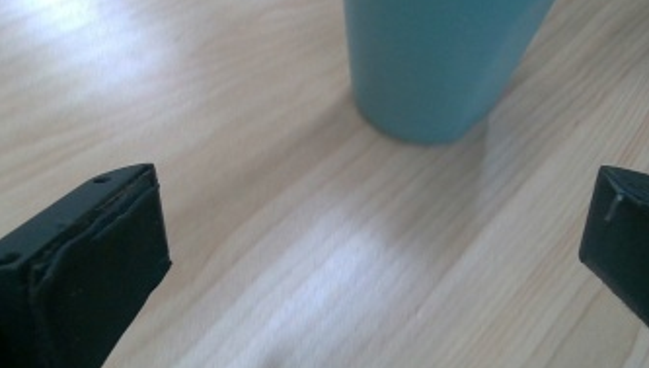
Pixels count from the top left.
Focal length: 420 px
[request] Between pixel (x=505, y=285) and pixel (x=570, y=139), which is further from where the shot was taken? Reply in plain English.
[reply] It's pixel (x=570, y=139).
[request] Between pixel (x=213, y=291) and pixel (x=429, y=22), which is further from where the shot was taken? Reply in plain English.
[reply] It's pixel (x=213, y=291).
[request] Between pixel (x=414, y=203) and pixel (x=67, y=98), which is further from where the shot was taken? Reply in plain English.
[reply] It's pixel (x=67, y=98).
